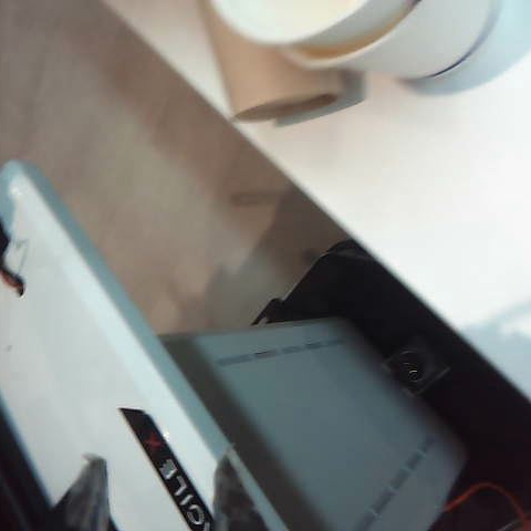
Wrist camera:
In a straight line, how far is the inner white cup from the fingertips? I need it in centimetres.
=> Around 12.7 centimetres
